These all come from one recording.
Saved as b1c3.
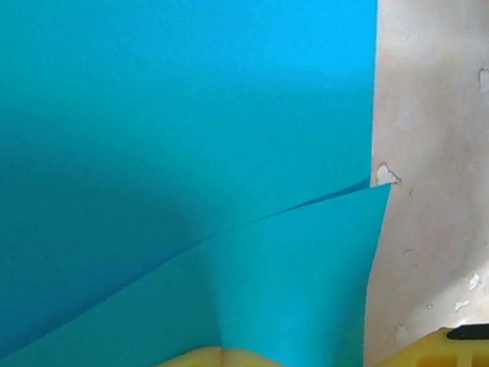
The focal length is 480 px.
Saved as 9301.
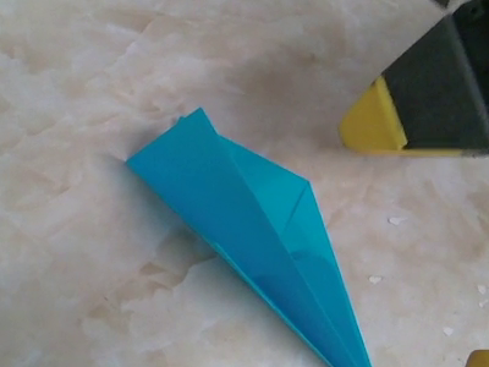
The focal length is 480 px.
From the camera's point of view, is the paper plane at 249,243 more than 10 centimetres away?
yes

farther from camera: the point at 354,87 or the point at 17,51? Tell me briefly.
Looks like the point at 354,87.

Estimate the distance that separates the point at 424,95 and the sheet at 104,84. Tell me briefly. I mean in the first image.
About 8.8 centimetres.

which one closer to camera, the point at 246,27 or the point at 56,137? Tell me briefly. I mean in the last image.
Going with the point at 56,137.

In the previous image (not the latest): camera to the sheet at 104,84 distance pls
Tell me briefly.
Approximately 6.5 centimetres.

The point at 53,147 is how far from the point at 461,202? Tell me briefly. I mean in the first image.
Close to 13.0 centimetres.

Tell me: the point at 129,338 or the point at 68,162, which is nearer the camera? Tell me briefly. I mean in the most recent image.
That would be the point at 129,338.

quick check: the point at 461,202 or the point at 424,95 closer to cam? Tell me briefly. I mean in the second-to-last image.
It's the point at 424,95.

